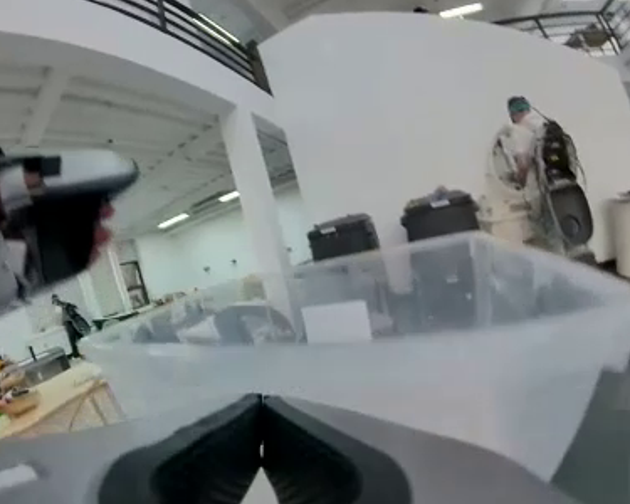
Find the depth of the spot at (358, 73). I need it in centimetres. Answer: 253 cm.
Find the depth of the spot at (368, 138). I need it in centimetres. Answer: 262 cm.
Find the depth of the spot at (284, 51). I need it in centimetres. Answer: 275 cm.
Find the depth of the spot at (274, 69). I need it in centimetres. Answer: 284 cm.
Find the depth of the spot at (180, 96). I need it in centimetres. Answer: 166 cm.
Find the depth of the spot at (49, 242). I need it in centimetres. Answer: 13 cm.
